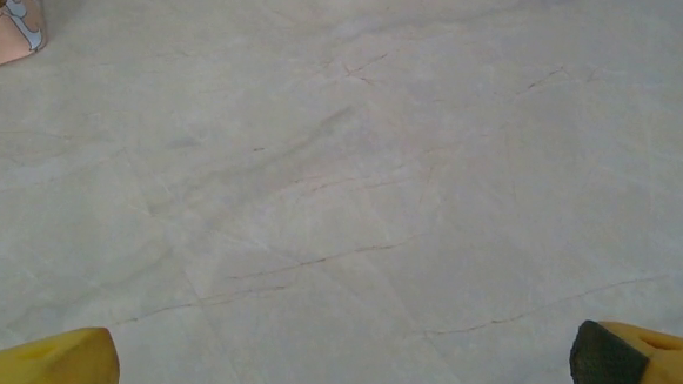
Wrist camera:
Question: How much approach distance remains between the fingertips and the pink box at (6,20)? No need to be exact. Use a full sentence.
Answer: The pink box at (6,20) lies ahead of the gripper tips, along the gripper axis, by 17 centimeters.

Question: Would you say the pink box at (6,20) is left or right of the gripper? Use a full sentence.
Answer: The pink box at (6,20) lies to the gripper's left.

